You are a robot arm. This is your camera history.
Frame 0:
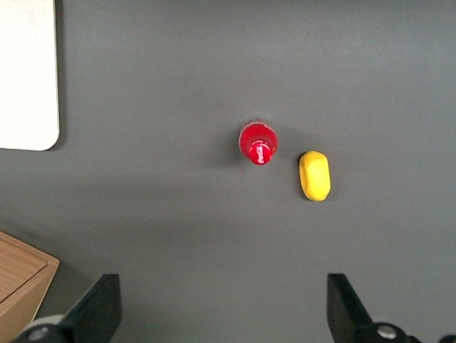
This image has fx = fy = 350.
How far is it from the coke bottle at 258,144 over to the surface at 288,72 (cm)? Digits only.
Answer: 20.9
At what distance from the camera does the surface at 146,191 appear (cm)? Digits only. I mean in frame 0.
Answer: 60.5
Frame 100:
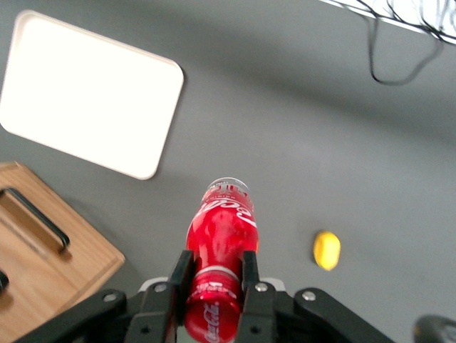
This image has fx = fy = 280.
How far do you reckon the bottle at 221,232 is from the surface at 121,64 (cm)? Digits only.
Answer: 56.0
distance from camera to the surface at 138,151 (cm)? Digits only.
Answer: 62.0
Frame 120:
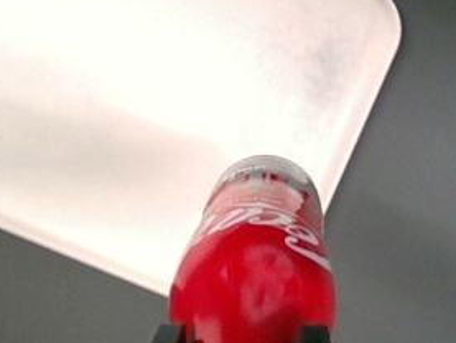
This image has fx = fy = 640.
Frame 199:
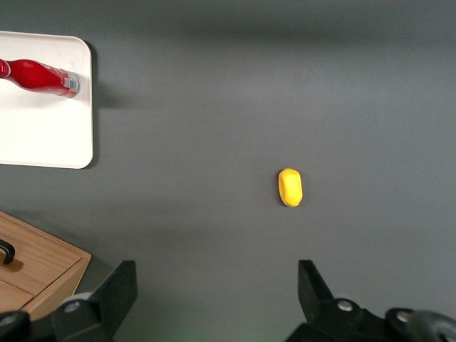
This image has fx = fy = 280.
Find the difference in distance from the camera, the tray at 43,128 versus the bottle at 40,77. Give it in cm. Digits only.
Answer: 13.1
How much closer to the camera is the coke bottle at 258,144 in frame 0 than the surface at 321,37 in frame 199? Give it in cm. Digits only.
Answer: 15.6
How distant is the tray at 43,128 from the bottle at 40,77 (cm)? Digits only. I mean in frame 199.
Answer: 16.9
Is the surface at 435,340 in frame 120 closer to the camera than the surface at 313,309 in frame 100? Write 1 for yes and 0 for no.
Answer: 0
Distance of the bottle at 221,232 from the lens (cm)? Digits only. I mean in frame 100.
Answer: 16.1
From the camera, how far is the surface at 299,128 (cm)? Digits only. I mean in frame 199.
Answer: 58.1
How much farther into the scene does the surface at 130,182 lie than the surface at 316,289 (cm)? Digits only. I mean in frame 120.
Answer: 30.8
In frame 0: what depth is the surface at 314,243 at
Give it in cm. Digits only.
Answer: 61.1
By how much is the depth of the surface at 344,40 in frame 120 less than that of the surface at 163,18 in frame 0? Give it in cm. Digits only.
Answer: 10.0
